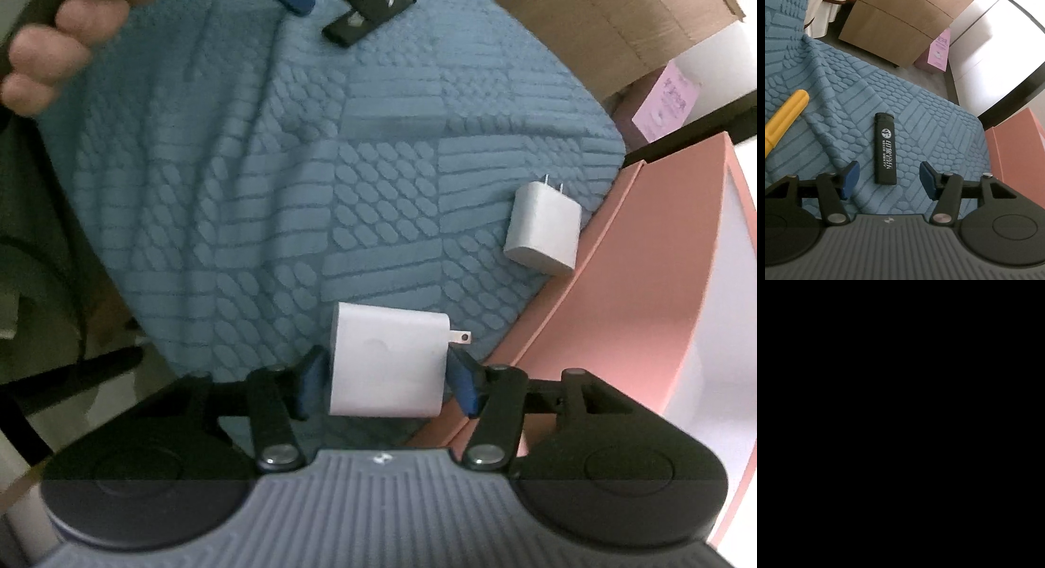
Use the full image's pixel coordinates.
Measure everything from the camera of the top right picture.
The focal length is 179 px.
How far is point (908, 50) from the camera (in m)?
0.865
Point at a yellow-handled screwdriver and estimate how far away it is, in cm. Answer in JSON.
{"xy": [771, 131], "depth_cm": 13.6}
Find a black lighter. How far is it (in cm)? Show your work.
Pixel: (885, 147)
Endpoints: (874, 149), (895, 148)
Span in pixels = √((895 − 874)² + (149 − 148)²) = 21 px
Physical span ≈ 2.5 cm
Depth = focal length × physical span / span in pixels = 179 × 2.5 / 21 = 21.3 cm
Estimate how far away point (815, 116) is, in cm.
18.2
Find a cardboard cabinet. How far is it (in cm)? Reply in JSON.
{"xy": [902, 22], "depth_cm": 72.2}
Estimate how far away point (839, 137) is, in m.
0.183
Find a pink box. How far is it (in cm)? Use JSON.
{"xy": [1026, 160], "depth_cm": 23.4}
